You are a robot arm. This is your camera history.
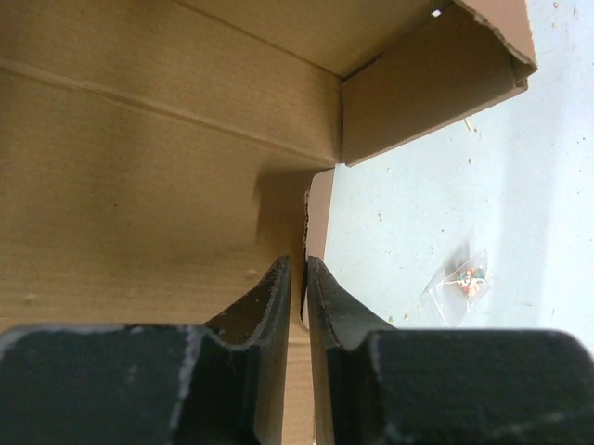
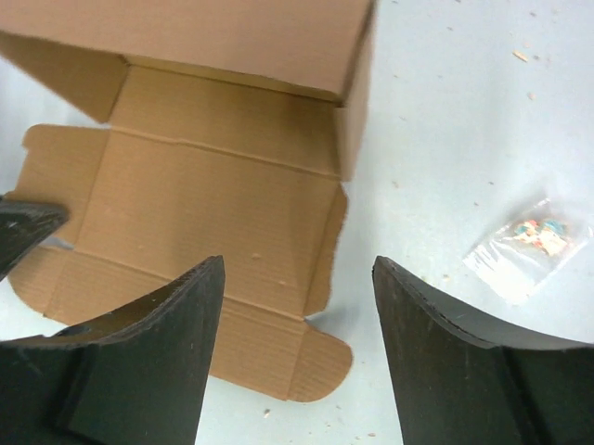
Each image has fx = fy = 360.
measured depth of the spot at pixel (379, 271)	0.14 meters.
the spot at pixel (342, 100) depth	0.14 meters.
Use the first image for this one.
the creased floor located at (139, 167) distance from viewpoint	0.15 meters.
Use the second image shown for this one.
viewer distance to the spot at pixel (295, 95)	0.25 meters.
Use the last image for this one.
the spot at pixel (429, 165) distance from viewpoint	0.23 meters.
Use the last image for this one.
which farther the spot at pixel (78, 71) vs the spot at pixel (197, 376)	The spot at pixel (78, 71).
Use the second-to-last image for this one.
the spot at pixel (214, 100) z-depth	0.16 meters.
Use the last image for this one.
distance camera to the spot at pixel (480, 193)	0.22 meters.
